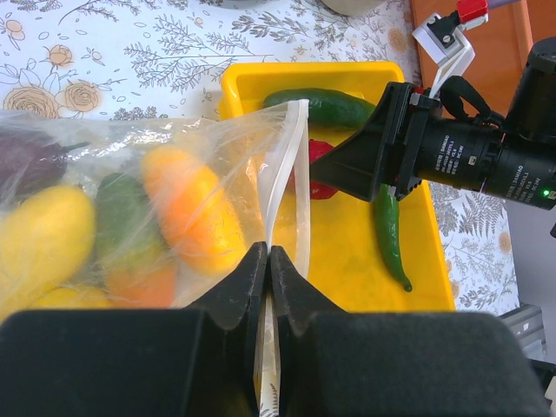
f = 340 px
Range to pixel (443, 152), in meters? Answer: 0.271 m
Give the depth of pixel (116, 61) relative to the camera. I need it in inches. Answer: 12.7 in
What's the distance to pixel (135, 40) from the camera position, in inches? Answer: 13.1 in
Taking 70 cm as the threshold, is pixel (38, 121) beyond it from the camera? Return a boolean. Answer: false
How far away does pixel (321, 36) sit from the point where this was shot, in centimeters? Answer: 44.7 cm
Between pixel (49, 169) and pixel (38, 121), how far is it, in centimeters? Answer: 5.2 cm
